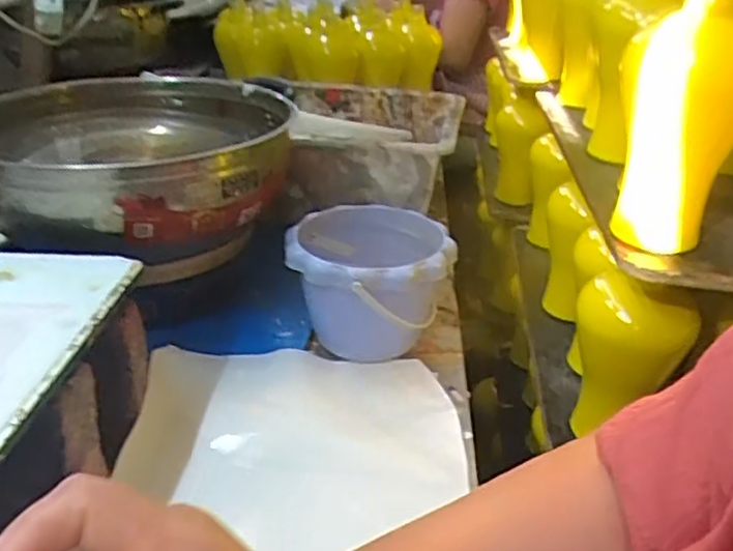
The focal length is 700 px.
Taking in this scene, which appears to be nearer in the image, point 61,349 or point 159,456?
point 61,349

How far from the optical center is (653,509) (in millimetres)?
320

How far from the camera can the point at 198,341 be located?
0.67 meters

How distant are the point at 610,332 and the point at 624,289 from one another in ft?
0.13

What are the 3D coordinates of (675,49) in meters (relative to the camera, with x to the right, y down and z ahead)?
(0.221, -0.162, 0.501)

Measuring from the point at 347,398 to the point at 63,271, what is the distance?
0.26 m

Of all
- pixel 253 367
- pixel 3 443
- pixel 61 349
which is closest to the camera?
pixel 3 443

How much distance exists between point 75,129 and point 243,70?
3.322 feet

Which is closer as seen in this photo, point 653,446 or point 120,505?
point 120,505

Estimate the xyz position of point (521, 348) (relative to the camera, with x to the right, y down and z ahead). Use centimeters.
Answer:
(28.5, 13.4, 128.7)

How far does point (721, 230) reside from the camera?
1.949 feet

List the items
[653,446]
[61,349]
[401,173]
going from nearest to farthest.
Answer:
1. [653,446]
2. [61,349]
3. [401,173]

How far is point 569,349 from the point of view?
2.689 feet

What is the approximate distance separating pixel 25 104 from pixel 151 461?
45.5cm

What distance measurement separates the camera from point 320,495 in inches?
19.98

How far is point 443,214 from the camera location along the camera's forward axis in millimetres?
1120

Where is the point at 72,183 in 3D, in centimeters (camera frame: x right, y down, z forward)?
(-23.4, -7.3, 55.6)

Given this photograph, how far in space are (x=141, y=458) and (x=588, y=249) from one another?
0.49 metres

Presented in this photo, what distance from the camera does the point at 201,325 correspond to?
2.305ft

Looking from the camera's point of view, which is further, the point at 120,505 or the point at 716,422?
the point at 716,422

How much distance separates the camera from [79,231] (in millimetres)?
583

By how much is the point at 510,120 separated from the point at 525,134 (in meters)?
0.04

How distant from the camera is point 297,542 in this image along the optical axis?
49.4 cm
